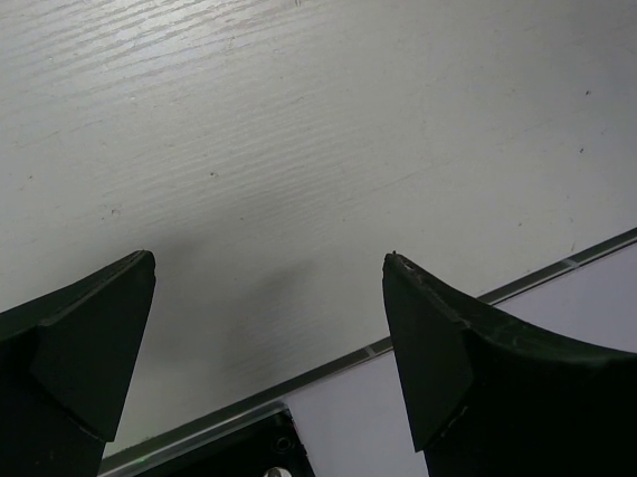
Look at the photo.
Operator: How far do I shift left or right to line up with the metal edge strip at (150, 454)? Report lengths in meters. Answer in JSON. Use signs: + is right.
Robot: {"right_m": -0.073}
